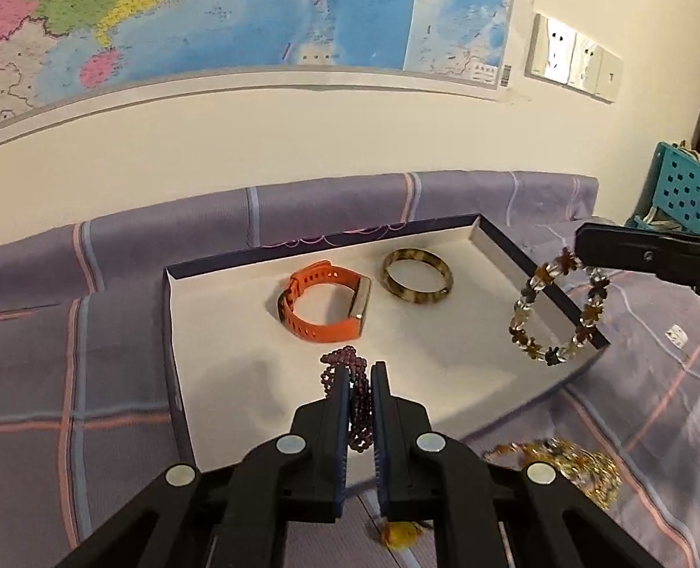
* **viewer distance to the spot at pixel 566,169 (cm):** 48.8
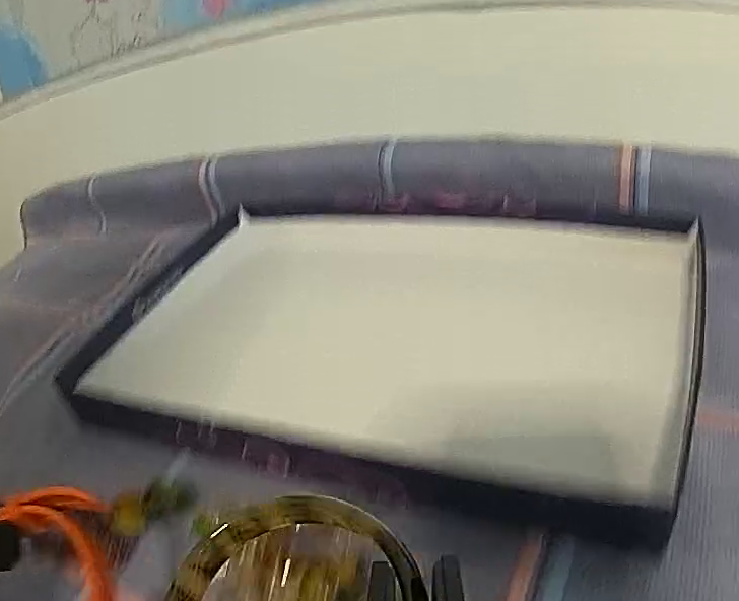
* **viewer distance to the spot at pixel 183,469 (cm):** 26.3
